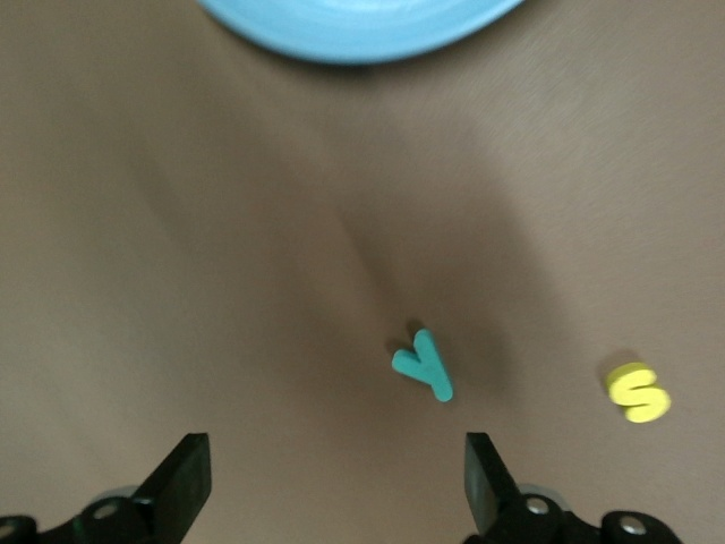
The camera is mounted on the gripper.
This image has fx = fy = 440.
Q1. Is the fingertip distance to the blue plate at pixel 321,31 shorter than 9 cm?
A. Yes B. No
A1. B. No

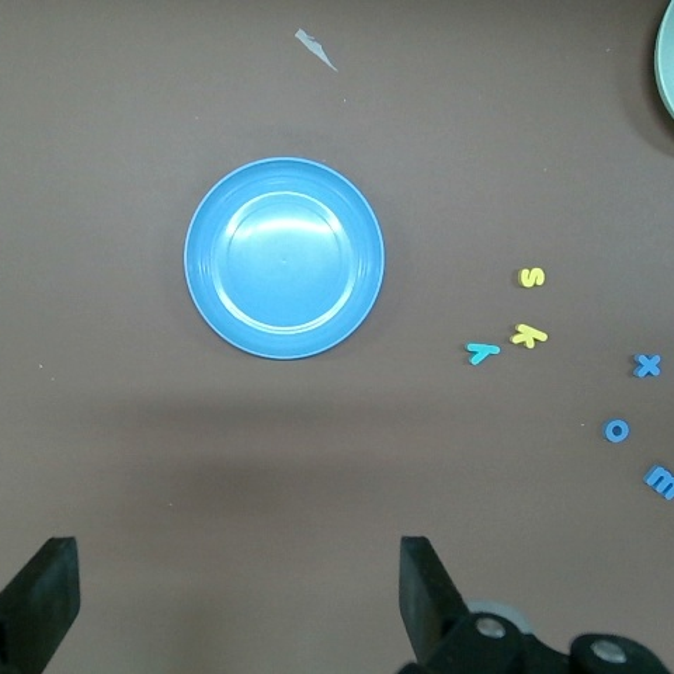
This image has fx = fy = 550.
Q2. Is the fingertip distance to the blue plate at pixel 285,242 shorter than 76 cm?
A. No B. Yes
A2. B. Yes

